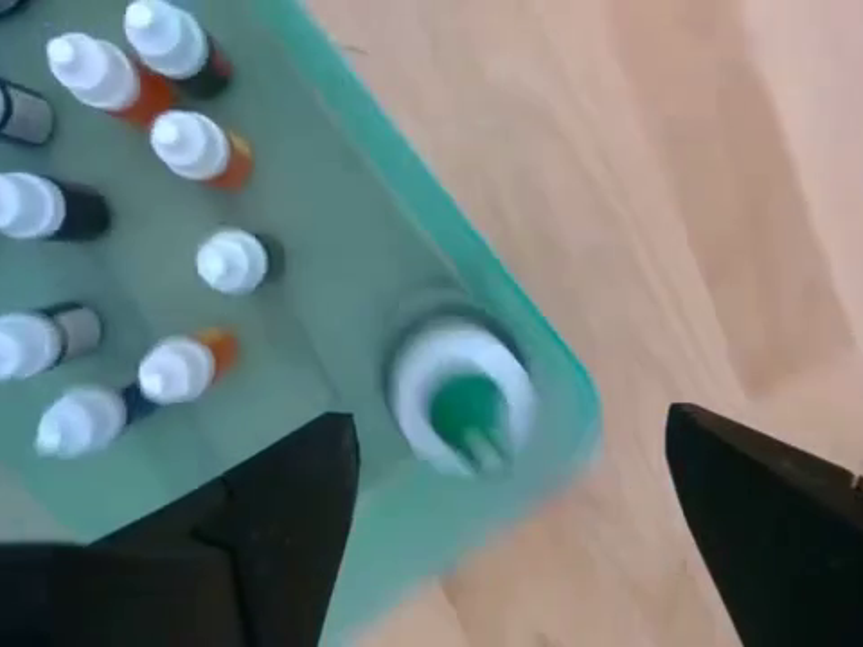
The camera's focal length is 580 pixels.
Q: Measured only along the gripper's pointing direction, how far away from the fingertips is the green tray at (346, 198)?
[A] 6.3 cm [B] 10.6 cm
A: B
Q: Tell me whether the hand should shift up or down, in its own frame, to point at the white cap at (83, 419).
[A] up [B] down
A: B
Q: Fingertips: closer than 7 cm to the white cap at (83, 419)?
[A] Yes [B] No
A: B
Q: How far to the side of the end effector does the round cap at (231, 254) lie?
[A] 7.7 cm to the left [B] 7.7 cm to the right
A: A
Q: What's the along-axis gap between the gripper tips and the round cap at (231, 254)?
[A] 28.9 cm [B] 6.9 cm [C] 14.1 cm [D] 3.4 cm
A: B
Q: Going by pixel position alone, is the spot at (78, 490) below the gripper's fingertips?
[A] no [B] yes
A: B
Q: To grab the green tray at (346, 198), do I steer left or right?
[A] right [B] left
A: B
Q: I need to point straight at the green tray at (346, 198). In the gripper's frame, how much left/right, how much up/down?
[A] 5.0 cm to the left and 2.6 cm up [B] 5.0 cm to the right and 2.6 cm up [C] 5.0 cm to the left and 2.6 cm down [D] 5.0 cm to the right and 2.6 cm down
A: A
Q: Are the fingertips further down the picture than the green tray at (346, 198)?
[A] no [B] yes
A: B
